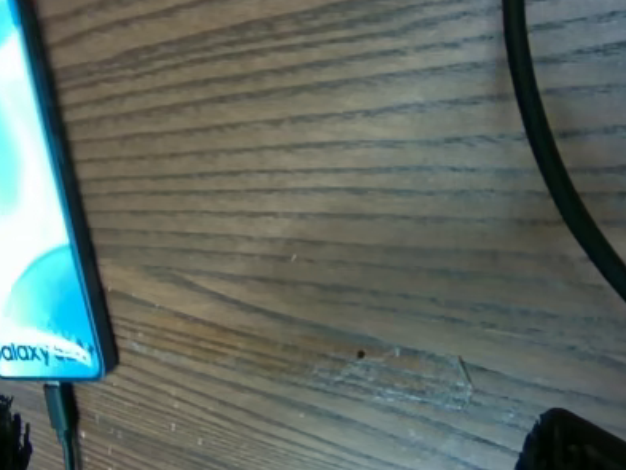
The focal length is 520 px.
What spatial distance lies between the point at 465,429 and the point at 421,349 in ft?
0.091

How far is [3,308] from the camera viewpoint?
0.691 feet

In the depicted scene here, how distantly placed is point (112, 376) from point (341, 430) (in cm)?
10.1

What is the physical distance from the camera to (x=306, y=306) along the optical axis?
171mm

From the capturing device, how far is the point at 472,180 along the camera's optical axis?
14.5 cm

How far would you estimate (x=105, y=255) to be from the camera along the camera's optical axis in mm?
200

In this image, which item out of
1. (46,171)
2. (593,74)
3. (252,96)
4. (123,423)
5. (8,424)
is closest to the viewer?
(8,424)

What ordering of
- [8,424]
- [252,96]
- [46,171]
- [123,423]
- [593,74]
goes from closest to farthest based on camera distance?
[8,424], [593,74], [252,96], [46,171], [123,423]

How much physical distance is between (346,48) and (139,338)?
0.133m

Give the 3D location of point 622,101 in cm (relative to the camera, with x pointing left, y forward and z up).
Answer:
(-7.5, 12.9, 3.2)

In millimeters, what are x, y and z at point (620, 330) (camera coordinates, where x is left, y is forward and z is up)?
(-80, 138, -25)

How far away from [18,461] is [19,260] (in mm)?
136

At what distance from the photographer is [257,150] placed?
0.551 feet

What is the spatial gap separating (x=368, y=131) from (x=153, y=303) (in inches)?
4.13

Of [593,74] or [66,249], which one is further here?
[66,249]

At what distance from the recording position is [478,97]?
0.141 meters

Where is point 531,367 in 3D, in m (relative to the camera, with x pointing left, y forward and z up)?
(-0.061, 0.148, -0.037)

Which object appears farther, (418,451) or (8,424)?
(418,451)

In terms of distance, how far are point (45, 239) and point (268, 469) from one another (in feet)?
0.403

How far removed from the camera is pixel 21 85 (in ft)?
0.616

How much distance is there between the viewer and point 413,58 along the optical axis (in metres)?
0.145

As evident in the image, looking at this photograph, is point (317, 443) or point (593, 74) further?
point (317, 443)

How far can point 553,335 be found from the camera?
145mm
